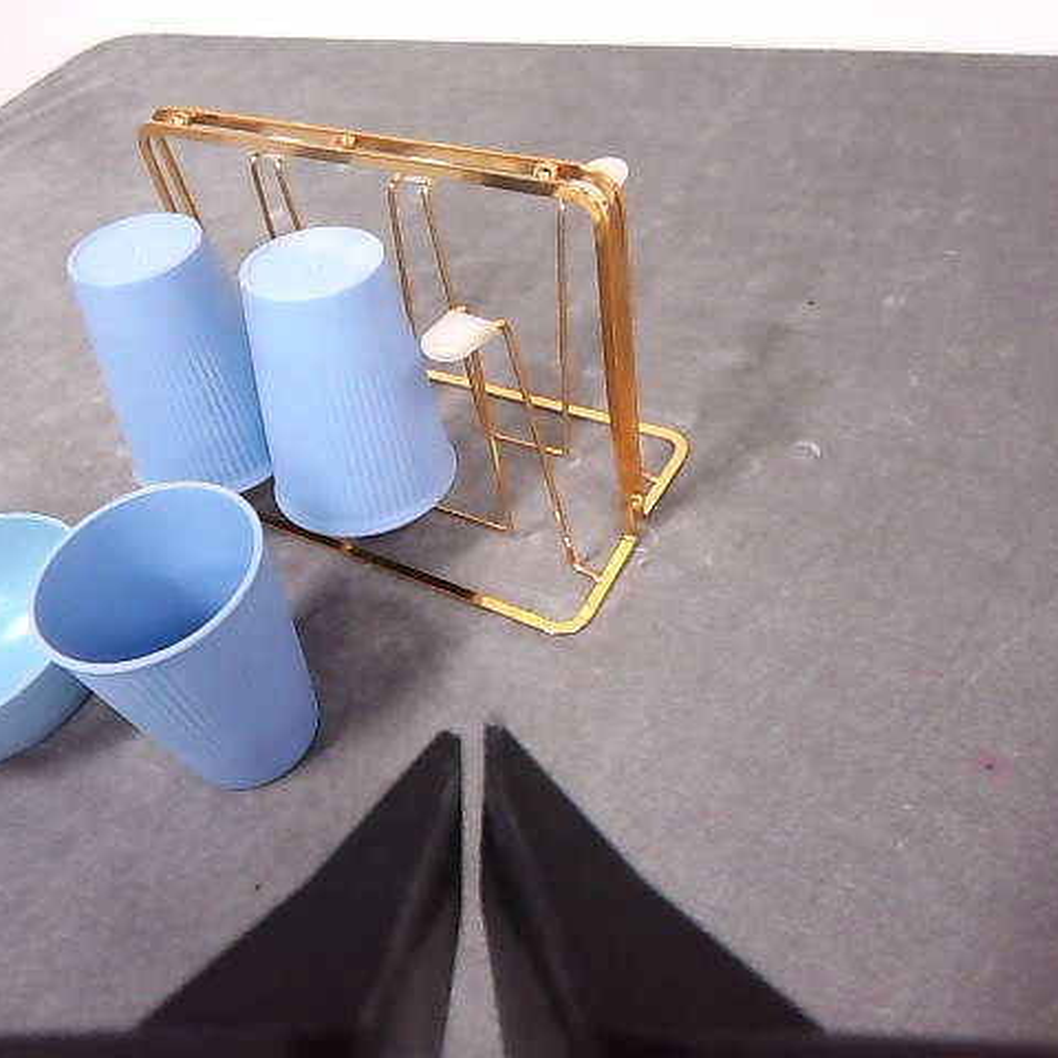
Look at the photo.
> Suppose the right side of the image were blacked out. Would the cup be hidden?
no
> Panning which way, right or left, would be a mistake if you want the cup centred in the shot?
right
